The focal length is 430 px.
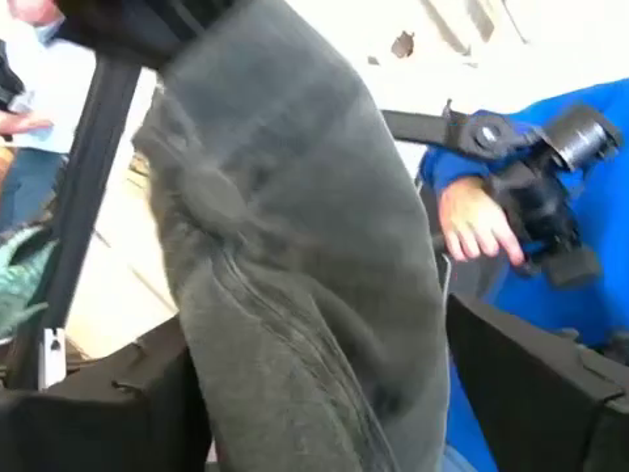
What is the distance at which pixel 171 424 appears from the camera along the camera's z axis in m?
0.067

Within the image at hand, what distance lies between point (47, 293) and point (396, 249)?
44.5 centimetres

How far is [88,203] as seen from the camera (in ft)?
1.411

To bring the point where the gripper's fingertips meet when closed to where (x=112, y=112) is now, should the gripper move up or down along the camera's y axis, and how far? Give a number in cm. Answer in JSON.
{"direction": "up", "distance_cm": 14.1}

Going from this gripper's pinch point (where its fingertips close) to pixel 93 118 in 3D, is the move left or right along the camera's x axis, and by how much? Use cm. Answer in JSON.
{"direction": "left", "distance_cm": 22.6}

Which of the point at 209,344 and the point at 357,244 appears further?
the point at 357,244

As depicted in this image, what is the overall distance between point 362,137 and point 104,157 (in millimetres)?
395

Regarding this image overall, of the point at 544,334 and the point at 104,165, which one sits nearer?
the point at 544,334

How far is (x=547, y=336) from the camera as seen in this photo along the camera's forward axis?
0.081 meters

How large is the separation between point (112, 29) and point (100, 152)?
335 millimetres

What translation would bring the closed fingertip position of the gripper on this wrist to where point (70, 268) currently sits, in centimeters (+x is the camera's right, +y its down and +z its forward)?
(-26.5, 1.4, 33.0)

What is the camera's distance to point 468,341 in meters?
0.095

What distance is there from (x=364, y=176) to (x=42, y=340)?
1.578 feet

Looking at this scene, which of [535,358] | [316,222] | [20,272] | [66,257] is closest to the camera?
[535,358]

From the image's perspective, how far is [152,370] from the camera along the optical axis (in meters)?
0.064

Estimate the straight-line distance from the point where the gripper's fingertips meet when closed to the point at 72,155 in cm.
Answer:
41.0

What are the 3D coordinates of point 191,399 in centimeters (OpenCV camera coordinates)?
(-2.2, 2.9, 7.5)

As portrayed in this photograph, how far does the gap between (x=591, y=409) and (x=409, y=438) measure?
5.0cm

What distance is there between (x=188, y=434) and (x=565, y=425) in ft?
0.206

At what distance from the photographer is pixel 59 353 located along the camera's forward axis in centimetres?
45.5

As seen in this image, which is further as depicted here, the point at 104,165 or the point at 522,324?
the point at 104,165

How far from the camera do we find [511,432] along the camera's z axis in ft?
0.262

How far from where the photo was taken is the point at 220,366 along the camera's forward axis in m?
0.081

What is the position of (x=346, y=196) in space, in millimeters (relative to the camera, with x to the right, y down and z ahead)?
(8, -10, 102)

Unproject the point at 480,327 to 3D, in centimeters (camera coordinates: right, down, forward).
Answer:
(3.5, 2.0, 9.1)

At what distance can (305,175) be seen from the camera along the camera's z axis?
0.102 metres

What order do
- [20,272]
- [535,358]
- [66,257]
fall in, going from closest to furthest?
[535,358]
[20,272]
[66,257]
